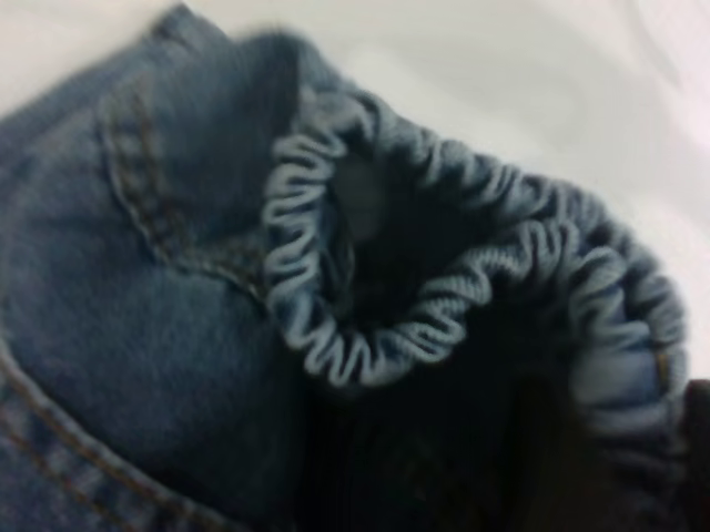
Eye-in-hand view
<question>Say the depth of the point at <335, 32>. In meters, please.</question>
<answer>0.270</answer>
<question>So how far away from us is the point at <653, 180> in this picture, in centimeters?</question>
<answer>30.4</answer>
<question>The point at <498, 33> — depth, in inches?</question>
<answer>11.8</answer>
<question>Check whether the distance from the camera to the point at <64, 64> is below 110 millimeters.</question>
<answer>nope</answer>
